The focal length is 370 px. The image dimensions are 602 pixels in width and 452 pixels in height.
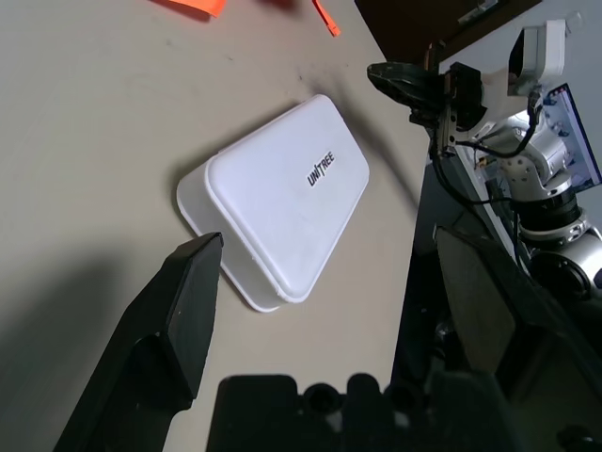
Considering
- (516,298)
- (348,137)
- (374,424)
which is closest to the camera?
(374,424)

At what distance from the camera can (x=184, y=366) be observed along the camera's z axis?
0.085 m

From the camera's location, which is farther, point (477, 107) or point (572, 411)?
point (477, 107)

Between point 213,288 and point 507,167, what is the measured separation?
1.486ft

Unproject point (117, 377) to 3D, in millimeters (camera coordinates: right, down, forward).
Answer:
(-34, 28, 68)

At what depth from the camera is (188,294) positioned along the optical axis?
0.303 feet

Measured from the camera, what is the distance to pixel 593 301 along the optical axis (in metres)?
0.434

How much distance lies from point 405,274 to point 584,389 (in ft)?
1.140

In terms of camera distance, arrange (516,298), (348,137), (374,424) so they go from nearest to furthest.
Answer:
(374,424)
(516,298)
(348,137)

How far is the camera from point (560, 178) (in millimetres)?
447

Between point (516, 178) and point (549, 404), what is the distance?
457 millimetres

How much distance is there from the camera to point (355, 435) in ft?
0.178

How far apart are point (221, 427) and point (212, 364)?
11.6 cm

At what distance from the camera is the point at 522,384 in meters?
0.075

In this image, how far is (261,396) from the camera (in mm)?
61

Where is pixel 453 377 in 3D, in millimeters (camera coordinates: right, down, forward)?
(26, 26, 63)

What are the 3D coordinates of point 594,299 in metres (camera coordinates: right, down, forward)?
(0.344, 0.085, 0.434)

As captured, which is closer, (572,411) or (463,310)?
(572,411)

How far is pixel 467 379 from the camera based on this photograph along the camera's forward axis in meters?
0.063

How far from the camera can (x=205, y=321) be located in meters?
0.105

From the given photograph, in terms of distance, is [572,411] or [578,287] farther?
[578,287]

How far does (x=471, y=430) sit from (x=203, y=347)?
70 millimetres

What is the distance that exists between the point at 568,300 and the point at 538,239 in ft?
0.269
